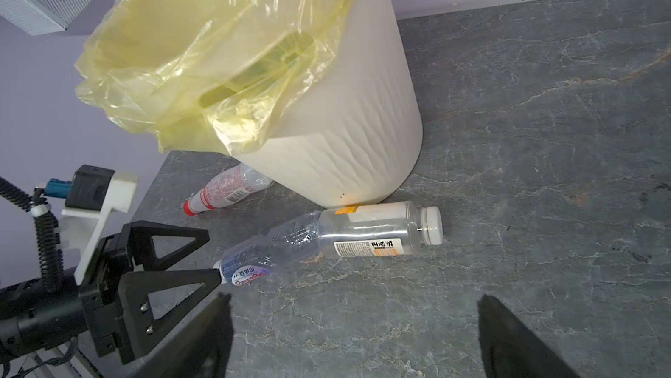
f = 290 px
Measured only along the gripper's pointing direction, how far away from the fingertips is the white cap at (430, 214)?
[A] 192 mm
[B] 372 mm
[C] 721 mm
A
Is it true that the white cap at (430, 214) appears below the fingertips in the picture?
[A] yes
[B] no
B
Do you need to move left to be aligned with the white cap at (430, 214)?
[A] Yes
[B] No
B
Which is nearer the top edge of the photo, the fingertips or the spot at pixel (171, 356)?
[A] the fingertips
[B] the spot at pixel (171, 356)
A
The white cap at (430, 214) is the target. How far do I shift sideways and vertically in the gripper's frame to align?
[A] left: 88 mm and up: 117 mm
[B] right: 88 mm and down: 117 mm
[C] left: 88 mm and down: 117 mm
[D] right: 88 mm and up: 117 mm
B
